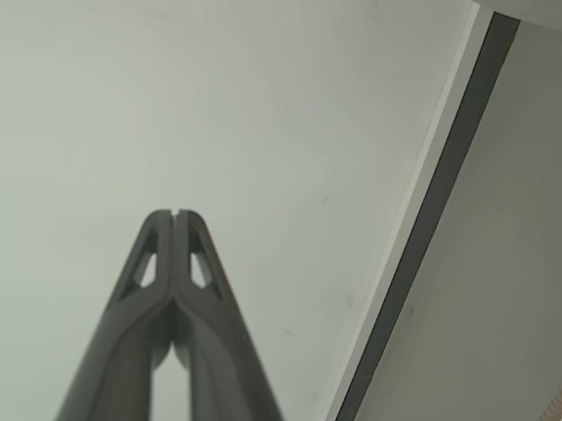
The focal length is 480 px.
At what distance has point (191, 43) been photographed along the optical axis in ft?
1.946

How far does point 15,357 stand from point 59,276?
20.3cm

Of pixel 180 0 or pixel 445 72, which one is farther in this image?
pixel 445 72

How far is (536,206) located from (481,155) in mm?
122

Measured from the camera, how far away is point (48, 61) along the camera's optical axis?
556 millimetres

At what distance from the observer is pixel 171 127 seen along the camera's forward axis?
64.4 cm

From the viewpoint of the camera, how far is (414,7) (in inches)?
25.56

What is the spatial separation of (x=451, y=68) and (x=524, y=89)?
0.306 feet

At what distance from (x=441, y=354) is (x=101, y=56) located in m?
0.684

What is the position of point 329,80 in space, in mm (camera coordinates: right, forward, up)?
(62, 669, 177)

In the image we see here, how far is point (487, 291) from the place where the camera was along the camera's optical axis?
0.744 m

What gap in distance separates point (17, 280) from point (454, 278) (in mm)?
689

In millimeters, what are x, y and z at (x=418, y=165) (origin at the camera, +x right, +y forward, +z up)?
(200, 775, 69)

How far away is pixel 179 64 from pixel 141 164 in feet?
0.500

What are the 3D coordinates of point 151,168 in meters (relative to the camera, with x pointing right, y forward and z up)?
(-0.187, 0.667, 0.061)

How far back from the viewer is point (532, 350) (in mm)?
670

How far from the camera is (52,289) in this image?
733 mm

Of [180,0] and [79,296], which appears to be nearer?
[180,0]

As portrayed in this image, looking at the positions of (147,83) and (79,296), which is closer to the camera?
(147,83)

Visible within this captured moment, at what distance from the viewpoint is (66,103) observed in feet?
1.929

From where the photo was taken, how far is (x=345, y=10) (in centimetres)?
62.7
